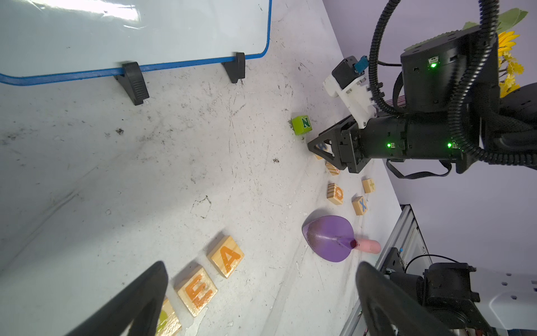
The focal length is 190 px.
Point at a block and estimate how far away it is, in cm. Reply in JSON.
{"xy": [226, 254], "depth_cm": 20.8}
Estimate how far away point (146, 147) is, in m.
0.198
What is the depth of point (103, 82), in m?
0.188
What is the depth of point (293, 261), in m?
0.280
